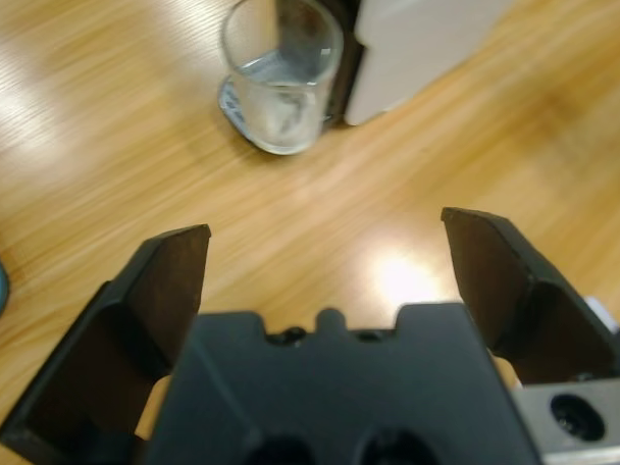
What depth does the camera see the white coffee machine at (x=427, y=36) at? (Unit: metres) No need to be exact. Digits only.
0.24

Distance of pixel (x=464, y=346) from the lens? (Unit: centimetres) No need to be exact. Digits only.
5

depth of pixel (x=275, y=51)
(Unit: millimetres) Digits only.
268

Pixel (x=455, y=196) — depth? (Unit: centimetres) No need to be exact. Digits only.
30

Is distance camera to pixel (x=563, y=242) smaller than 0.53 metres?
Yes

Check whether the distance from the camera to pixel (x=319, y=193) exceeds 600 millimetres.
No

